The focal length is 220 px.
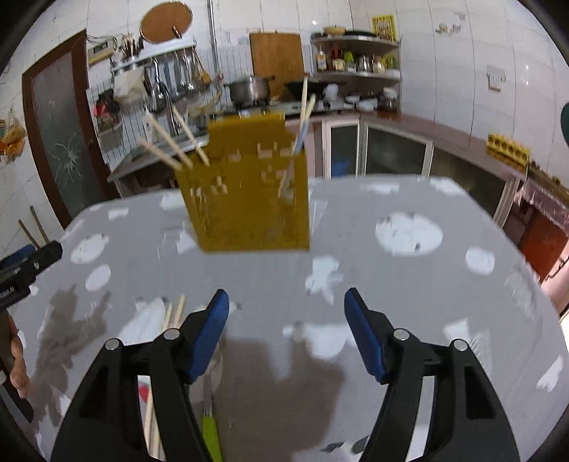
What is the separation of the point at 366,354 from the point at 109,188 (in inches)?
70.44

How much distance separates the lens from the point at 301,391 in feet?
0.48

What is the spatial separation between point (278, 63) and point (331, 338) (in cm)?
178.6

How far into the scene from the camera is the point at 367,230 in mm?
300

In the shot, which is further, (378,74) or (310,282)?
(378,74)

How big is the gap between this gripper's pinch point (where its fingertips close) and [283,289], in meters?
0.11

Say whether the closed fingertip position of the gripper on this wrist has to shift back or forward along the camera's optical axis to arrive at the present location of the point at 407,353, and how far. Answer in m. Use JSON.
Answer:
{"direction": "back", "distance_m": 0.068}

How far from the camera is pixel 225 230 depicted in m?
0.27

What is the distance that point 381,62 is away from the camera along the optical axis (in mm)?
1218

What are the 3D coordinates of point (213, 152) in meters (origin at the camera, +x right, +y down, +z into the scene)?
(-0.100, -0.113, 0.279)

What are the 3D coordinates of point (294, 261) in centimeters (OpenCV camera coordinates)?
(1.1, 3.4, 27.0)

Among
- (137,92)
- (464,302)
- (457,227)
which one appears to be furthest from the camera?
(137,92)

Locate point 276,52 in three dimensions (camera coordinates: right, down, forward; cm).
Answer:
(-7.2, -136.9, 123.8)

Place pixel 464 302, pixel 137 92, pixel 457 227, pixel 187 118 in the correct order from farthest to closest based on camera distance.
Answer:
pixel 187 118 > pixel 137 92 > pixel 457 227 > pixel 464 302

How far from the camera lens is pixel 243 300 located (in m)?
0.23

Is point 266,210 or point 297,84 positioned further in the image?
point 297,84

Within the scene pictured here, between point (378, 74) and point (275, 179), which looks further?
point (378, 74)

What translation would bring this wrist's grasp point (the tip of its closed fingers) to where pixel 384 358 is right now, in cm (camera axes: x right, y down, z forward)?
(3.4, 0.9, -6.5)

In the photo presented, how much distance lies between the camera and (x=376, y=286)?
0.22 meters

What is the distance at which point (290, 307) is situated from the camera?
0.713 feet

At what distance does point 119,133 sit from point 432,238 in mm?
1704

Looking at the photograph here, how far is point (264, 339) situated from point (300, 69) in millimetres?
1862

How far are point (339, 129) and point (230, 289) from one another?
4.266 ft

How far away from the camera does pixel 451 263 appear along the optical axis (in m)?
0.23

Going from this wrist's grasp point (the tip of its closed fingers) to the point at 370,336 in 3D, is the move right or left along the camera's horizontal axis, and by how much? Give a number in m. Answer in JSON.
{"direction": "right", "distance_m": 0.033}

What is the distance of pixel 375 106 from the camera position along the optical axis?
1.46 m

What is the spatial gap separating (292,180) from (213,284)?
15.2cm
